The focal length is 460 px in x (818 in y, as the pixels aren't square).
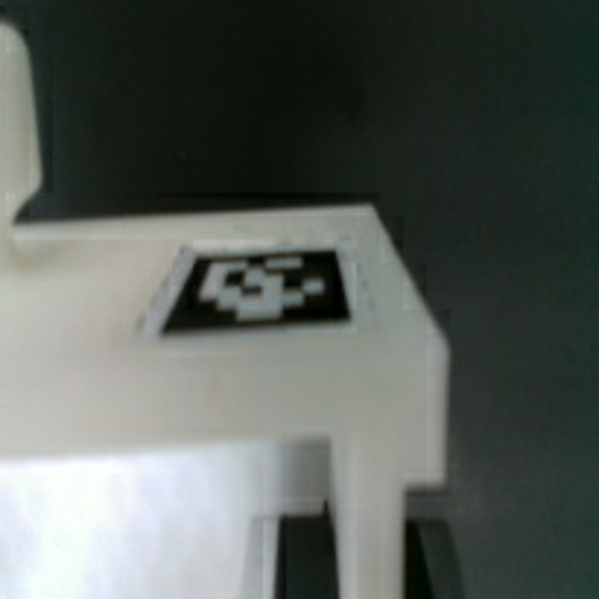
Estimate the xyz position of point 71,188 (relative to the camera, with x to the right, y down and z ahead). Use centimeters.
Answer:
(-6.3, -1.7, 13.0)

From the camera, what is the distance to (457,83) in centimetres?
12.3

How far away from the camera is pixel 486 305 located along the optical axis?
137 mm

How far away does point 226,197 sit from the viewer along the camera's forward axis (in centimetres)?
13.0

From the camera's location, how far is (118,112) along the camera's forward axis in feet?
0.411

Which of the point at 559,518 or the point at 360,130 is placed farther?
the point at 559,518

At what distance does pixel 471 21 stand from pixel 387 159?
29 mm

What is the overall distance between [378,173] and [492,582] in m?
0.092

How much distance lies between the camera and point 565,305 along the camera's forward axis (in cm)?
13.7

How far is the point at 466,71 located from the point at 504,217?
0.027 m

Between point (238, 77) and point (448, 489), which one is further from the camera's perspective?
point (448, 489)

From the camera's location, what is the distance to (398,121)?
125 mm

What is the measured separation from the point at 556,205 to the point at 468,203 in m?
0.025

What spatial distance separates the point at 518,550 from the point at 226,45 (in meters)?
0.131

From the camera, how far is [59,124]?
126mm

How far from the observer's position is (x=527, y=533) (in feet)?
0.502

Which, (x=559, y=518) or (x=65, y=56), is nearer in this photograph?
(x=65, y=56)

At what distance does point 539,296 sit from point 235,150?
0.092 meters

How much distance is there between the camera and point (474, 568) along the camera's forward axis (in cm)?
15.6

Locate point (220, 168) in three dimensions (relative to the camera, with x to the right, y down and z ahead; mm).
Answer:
(-22, -20, 128)

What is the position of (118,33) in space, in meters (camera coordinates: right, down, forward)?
(-0.047, -0.039, 0.121)
